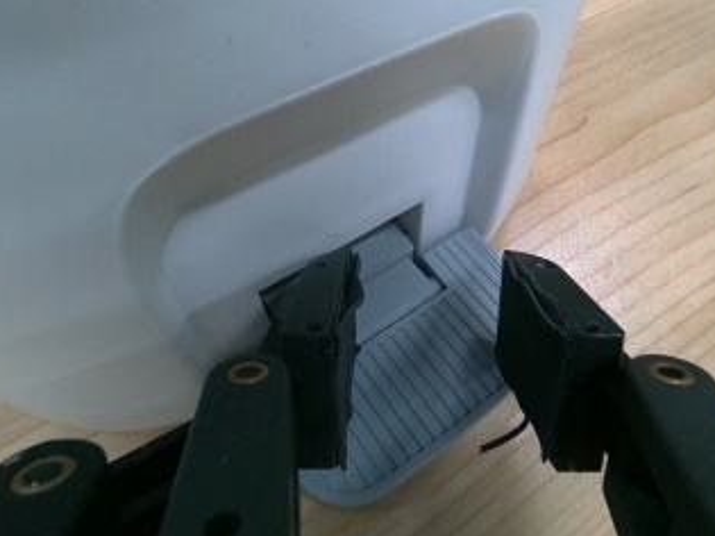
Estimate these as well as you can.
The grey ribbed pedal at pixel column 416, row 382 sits 9 cm from the camera.
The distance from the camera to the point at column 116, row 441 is 10 cm.
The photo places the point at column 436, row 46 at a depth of 7 cm.
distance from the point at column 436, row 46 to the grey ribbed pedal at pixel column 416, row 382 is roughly 6 cm
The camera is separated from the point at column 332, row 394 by 7 cm.
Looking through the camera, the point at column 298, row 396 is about 7 cm away.
